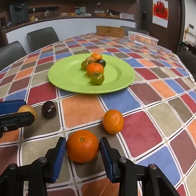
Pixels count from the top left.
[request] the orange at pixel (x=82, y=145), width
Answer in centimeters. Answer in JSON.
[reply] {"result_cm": 3.6}
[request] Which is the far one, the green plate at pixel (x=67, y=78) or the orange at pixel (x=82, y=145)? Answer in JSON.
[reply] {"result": "green plate"}
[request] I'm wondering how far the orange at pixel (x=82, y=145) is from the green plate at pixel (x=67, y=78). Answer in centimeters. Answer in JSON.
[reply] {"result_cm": 18.2}
